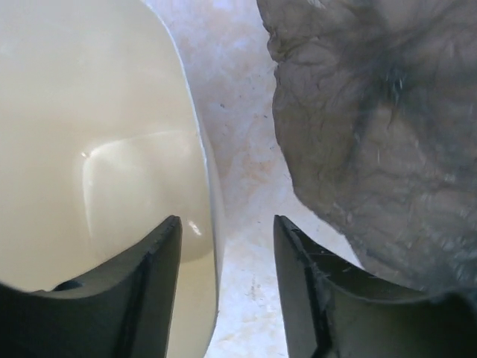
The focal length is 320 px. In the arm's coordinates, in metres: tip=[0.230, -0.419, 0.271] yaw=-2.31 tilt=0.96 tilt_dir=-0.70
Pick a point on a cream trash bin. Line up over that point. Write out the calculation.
Cream trash bin: pixel (93, 145)
Going straight down, the gripper lands at: (238, 213)
Error right in the image ≈ -0.169 m
Error up in the image ≈ 0.079 m
Image right, in the arm's axes = (cos(yaw), sin(yaw)) = (cos(-2.31), sin(-2.31)) = (-0.674, -0.739)
Image up, in the arm's axes = (-sin(yaw), cos(yaw)) = (0.739, -0.674)
Move = error right × image right + error up × image up = -0.169 × (-0.674, -0.739) + 0.079 × (0.739, -0.674) = (0.172, 0.072) m
Goal = tip + move = (0.230, -0.419) + (0.172, 0.072) = (0.402, -0.347) m
Length of the move = √(0.172² + 0.072²) = 0.186 m
Already lined up (within 0.02 m)? 0.186 ≥ 0.02, so no
